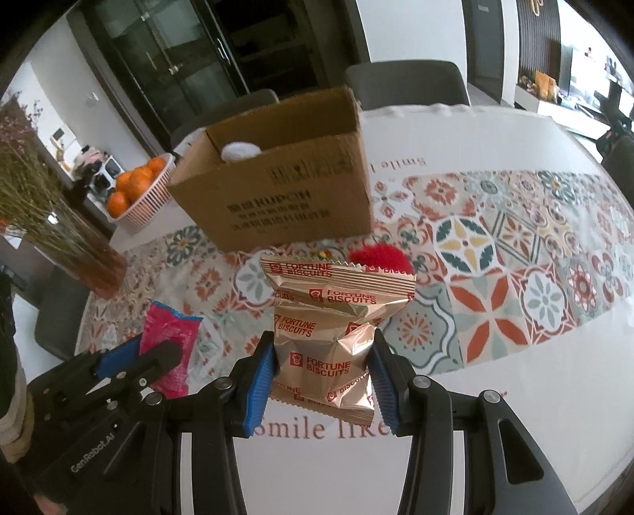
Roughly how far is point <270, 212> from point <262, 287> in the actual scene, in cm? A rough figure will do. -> about 10 cm
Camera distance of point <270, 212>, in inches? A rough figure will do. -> about 11 in
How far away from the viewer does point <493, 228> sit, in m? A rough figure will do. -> about 0.27 m
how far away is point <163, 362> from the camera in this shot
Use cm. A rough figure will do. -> about 12 cm
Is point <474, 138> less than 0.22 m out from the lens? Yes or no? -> no
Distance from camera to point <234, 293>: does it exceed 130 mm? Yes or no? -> yes
